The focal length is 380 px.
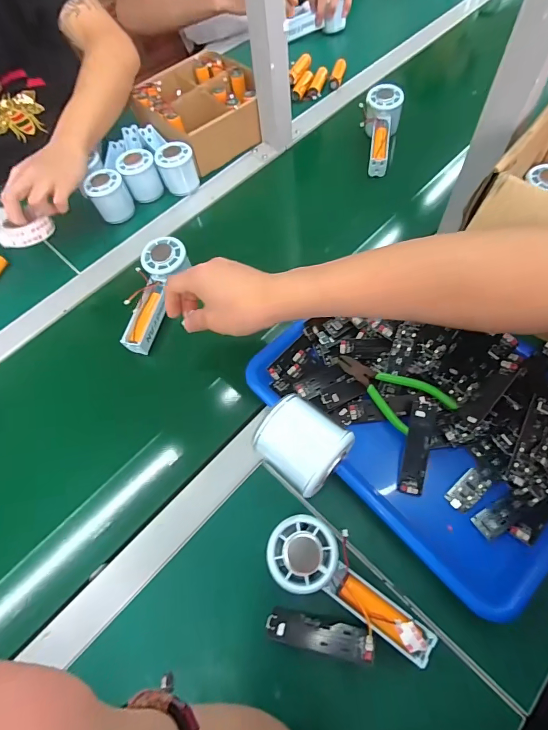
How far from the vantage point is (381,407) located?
394mm

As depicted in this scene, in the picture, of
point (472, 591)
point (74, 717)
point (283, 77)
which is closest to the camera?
point (74, 717)

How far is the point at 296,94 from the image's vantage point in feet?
2.285

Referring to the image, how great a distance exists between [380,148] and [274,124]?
0.580 ft

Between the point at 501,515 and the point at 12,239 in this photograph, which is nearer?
the point at 501,515

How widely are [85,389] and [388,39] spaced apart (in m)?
1.291

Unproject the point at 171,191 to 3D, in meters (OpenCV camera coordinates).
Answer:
(-0.168, -0.287, 0.619)

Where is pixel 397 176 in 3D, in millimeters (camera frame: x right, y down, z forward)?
(530, -807, 1578)

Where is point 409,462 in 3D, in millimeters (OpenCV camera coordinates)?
(137, 98, 374)

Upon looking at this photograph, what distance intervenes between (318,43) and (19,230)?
78.6 cm

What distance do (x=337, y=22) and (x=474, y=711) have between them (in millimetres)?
1148

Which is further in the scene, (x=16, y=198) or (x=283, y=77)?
(x=283, y=77)

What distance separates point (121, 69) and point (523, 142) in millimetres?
619

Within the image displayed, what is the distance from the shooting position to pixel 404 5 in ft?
3.223

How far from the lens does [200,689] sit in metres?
0.319

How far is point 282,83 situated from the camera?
561mm

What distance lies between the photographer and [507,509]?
1.156 ft

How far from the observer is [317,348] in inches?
17.72

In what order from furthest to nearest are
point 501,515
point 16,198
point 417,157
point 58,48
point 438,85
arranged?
point 417,157
point 438,85
point 58,48
point 16,198
point 501,515

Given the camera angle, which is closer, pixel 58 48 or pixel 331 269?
pixel 331 269

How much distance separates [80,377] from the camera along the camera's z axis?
39.53 inches

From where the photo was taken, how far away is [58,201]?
0.527 meters

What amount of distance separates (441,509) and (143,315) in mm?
402
